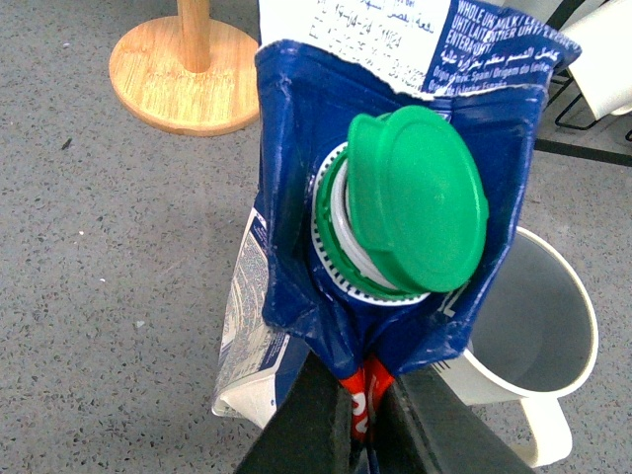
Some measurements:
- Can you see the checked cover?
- no
- Point to the milk carton, then give the depth in mm.
- (297, 197), 72 mm
